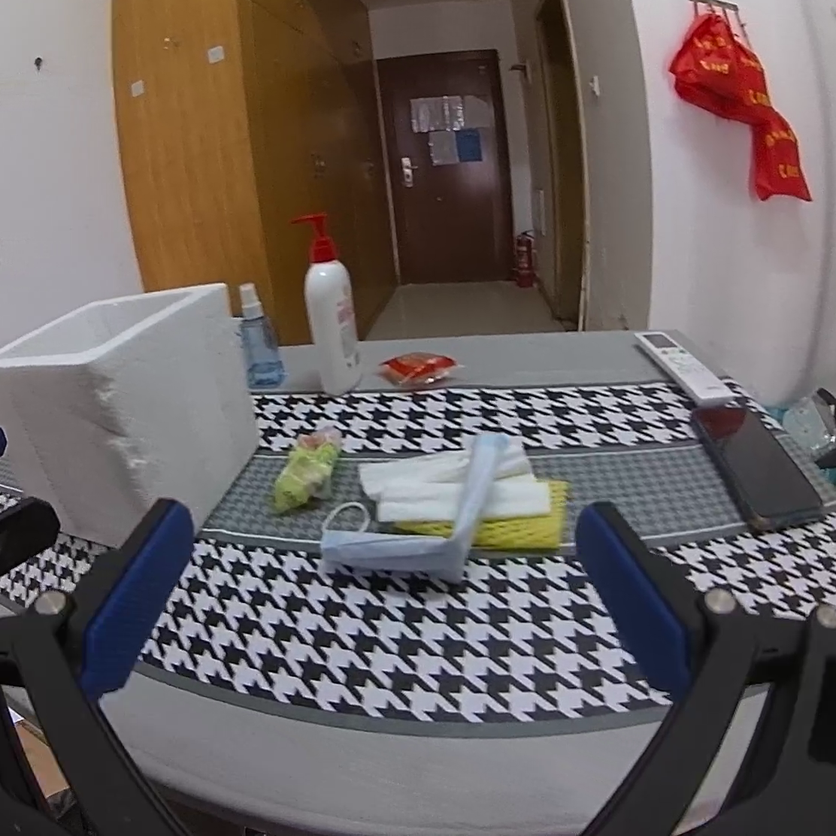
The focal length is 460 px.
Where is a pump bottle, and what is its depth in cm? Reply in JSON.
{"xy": [331, 325], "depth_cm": 48.7}
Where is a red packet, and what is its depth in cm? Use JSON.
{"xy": [419, 368], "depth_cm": 50.3}
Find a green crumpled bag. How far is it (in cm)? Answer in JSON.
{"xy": [303, 472], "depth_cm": 33.8}
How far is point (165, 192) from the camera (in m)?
1.501
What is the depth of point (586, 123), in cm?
170.4
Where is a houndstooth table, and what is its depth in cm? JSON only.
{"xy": [383, 633], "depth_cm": 23.1}
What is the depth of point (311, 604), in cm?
25.6
